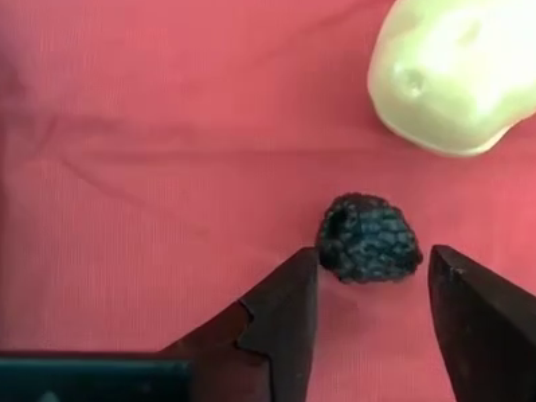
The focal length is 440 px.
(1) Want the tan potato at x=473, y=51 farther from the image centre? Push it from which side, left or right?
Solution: Left
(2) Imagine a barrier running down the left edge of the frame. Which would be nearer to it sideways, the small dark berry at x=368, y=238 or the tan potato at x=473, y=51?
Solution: The small dark berry
